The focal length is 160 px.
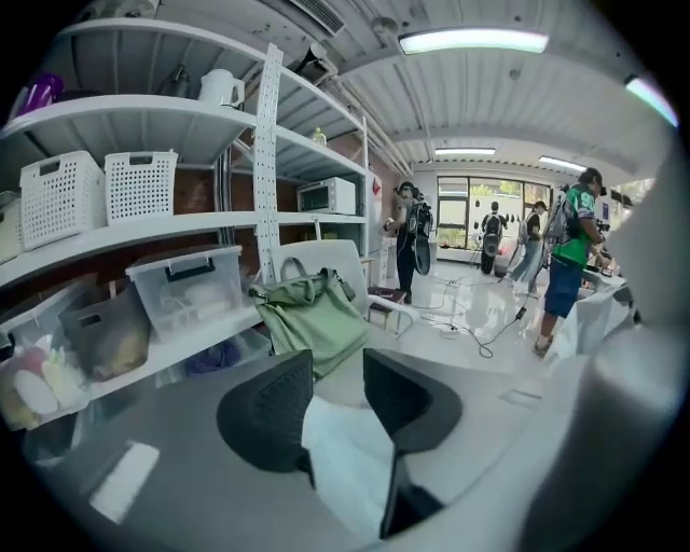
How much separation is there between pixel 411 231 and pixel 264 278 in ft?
5.531

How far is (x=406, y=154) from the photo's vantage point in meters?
3.556

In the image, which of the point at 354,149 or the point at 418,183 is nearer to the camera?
the point at 354,149

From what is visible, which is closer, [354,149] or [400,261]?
[400,261]

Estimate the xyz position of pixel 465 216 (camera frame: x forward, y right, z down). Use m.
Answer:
(4.093, 3.737, -1.774)

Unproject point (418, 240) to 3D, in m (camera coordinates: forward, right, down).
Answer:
(1.822, 0.920, -0.403)

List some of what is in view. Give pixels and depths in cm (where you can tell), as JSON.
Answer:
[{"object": "grey table", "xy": [162, 431]}, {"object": "green bag", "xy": [314, 318], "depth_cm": 62.2}]

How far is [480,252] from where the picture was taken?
12.587ft

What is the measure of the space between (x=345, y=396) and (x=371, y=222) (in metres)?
1.514

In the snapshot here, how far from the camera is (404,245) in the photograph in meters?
1.909

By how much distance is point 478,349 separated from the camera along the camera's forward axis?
3.604 ft

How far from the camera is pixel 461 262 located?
4240 millimetres

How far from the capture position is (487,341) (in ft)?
3.816

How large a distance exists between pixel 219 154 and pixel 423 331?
6.907ft

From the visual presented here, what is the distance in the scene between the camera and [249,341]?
2.307 ft

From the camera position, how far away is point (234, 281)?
1.983 feet

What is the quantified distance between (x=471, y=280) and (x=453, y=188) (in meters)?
3.130

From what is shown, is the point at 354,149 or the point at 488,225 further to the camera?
the point at 488,225
